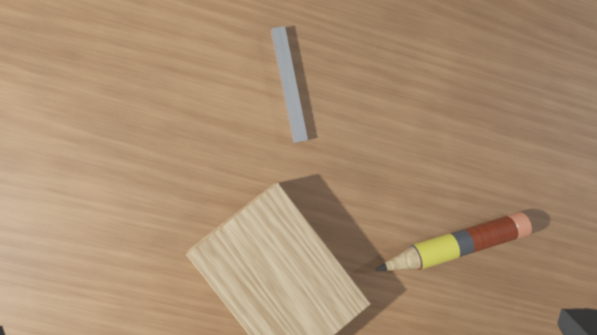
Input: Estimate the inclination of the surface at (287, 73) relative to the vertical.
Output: ~90 deg
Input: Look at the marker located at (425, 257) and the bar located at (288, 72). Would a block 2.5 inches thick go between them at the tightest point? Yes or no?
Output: Yes
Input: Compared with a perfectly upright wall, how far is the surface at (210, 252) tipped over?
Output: ~90 deg
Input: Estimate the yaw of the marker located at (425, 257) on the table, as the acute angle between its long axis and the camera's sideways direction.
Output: ~15 deg
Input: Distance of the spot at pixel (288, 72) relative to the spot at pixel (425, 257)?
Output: ~6.2 inches
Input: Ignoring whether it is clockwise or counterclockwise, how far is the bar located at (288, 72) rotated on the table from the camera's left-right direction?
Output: ~78 deg
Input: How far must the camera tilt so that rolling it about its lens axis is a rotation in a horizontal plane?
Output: ~10 deg
